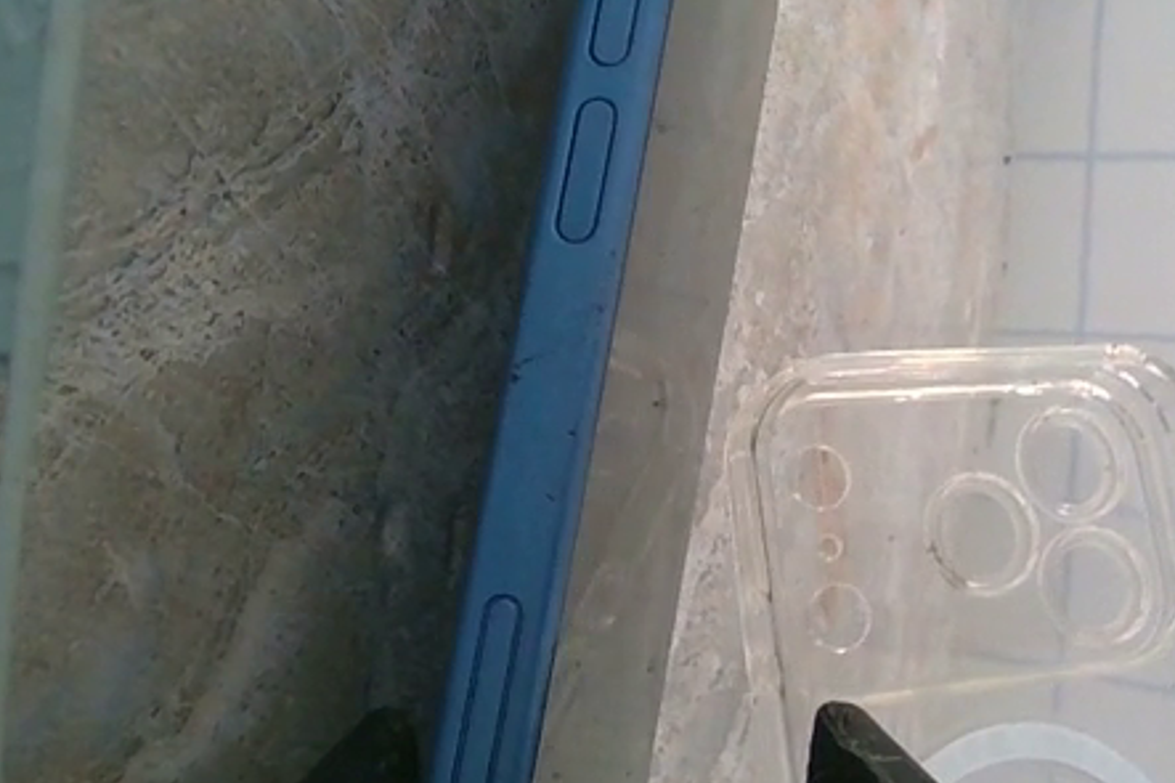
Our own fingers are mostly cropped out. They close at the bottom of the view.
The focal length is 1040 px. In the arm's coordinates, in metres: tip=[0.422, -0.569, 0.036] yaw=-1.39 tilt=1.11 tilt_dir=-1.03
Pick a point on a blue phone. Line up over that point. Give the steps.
Blue phone: pixel (550, 349)
Where the gripper would land: (419, 713)
Error right in the picture ~ -0.007 m (measured in the arm's xy plane; from this camera angle, the point appears right of the landing spot)
Error up in the picture ~ 0.039 m
Picture right, in the arm's axes = (cos(yaw), sin(yaw)) = (cos(-1.39), sin(-1.39)) = (0.180, -0.984)
Picture up, in the arm's axes = (-sin(yaw), cos(yaw)) = (0.984, 0.180)
Move = error right * picture right + error up * picture up = -0.007 * (0.180, -0.984) + 0.039 * (0.984, 0.180) = (0.037, 0.014) m
Goal = tip + move = (0.422, -0.569) + (0.037, 0.014) = (0.459, -0.555) m
Distance to move = sqrt(0.037**2 + 0.014**2) = 0.040 m
Already lined up (within 0.02 m)? 0.040 >= 0.02, so no
